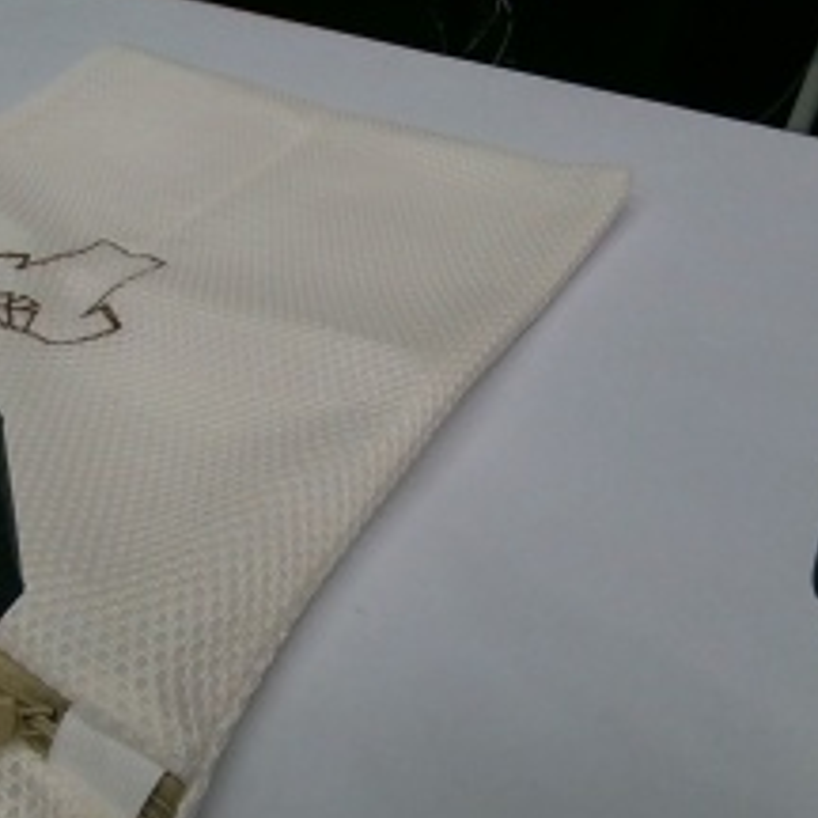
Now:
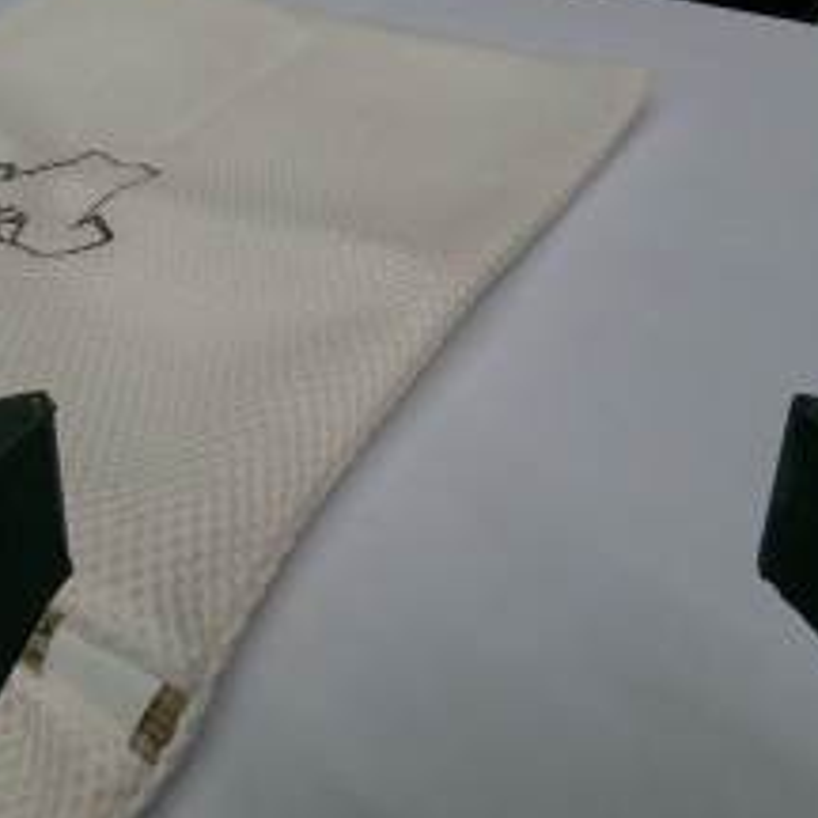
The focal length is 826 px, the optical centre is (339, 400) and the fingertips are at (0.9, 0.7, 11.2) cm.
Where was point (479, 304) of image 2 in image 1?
[465, 401]
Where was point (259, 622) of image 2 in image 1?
[255, 709]
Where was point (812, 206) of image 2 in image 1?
[781, 308]
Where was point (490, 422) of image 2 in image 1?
[476, 516]
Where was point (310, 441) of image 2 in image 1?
[305, 534]
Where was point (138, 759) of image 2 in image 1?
out of view
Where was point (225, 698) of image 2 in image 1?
[222, 784]
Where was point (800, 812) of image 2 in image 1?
out of view
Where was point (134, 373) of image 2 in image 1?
[139, 463]
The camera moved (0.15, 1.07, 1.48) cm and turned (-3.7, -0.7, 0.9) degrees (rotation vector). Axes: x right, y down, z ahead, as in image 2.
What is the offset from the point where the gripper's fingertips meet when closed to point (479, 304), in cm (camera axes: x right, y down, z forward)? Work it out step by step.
Match in image 1: (465, 401)
Lens distortion: small
Corrected for the turn = (465, 401) rotated by (3.7, 0.7, -0.9) degrees = (475, 345)
Disparity in y = 345 - 304 = 41 px
Pixels from centre = 345 - 400 = -55 px
Depth = (focal length * move down - pixels from centre * move ahead) / disparity = (826 * 1.07 - (-55) * 1.48) / 41 = (883.82 - (-81.4)) / 41 = 965.22 / 41 = 23.5 cm
Right of the camera = (x - centre x) * depth / focal length = (479 - 339) * 23.5 / 826 = 4.0 cm
Down from the camera = (y - centre y) * depth / focal length = (304 - 400) * 23.5 / 826 = -2.7 cm
From the fingertips = (right, down, depth) - fingertips = (4.0, -2.7, 23.5) - (0.9, 0.7, 11.2) = (3.1, -3.4, 12.3) cm
If I closed now, would that point be between the fingertips? no
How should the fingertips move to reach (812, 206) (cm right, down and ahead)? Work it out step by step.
Match in image 1: (781, 308)
Lens distortion: small
Corrected for the turn = (781, 308) rotated by (3.7, 0.7, -0.9) degrees = (796, 246)
Disparity in y = 246 - 206 = 40 px
Pixels from centre = 246 - 400 = -154 px
Depth = (focal length * move down - pixels from centre * move ahead) / disparity = (826 * 1.07 - (-154) * 1.48) / 40 = (883.82 - (-227.92)) / 40 = 1111.74 / 40 = 27.8 cm
Right of the camera ~ 16.1 cm
Down from the camera ~ -6.6 cm
From the fingertips = (right, down, depth) - fingertips = (16.1, -6.6, 27.8) - (0.9, 0.7, 11.2) = (15.2, -7.3, 16.6) cm
If I closed now, would that point be between the fingertips? no
